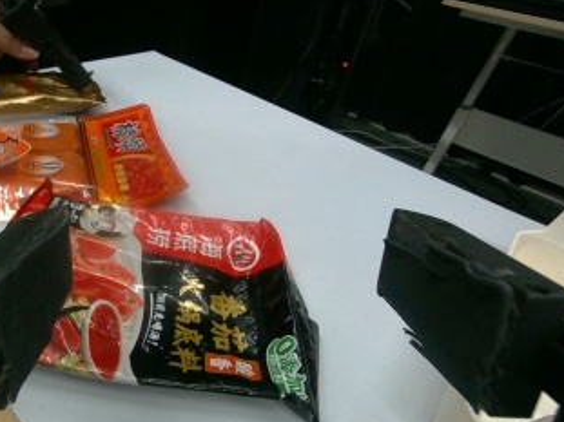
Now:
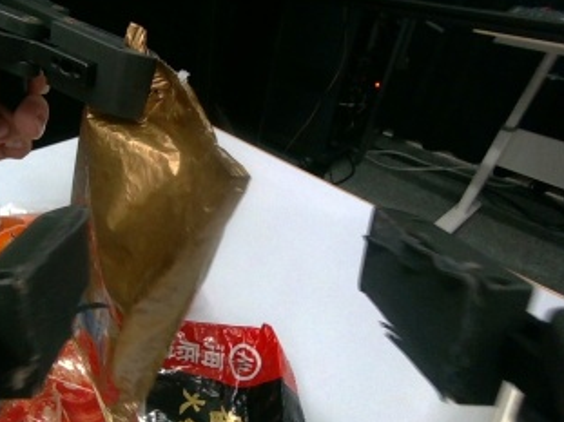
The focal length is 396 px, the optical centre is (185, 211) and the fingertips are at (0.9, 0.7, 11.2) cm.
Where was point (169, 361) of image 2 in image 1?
[166, 250]
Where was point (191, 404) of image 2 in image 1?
[191, 288]
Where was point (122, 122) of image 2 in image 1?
out of view
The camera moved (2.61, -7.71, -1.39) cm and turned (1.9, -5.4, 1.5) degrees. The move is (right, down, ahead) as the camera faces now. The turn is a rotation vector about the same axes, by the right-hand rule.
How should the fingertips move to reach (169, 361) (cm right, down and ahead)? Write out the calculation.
Same point in image 1: (166, 250)
Lens distortion: small
Corrected for the turn = (166, 250) rotated by (-1.9, 5.4, -1.5) degrees = (205, 263)
Disparity in y = 263 - 361 = -98 px
Pixels from centre = 263 - 211 = 52 px
Depth = (focal length * move down - pixels from centre * move ahead) / disparity = (396 * (-7.71) - 52 * (-1.39)) / (-98) = (-3053.16 - (-72.28)) / (-98) = -2980.88 / (-98) = 30.4 cm
Right of the camera = (x - centre x) * depth / focal length = (169 - 185) * 30.4 / 396 = -1.2 cm
Down from the camera = (y - centre y) * depth / focal length = (361 - 211) * 30.4 / 396 = 11.5 cm
From the fingertips = (right, down, depth) - fingertips = (-1.2, 11.5, 30.4) - (0.9, 0.7, 11.2) = (-2.1, 10.8, 19.2) cm
Between the fingers? no
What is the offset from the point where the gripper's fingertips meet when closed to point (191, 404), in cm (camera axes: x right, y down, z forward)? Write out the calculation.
Same point in image 1: (191, 288)
Lens distortion: small
Corrected for the turn = (191, 288) rotated by (-1.9, 5.4, -1.5) degrees = (231, 302)
Disparity in y = 302 - 404 = -102 px
Pixels from centre = 302 - 211 = 91 px
Depth = (focal length * move down - pixels from centre * move ahead) / disparity = (396 * (-7.71) - 91 * (-1.39)) / (-102) = (-3053.16 - (-126.49)) / (-102) = -2926.67 / (-102) = 28.7 cm
Right of the camera: about 0.4 cm
Down from the camera: about 14.1 cm
From the fingertips = (right, down, depth) - fingertips = (0.4, 14.1, 28.7) - (0.9, 0.7, 11.2) = (-0.5, 13.4, 17.5) cm
Between the fingers? no
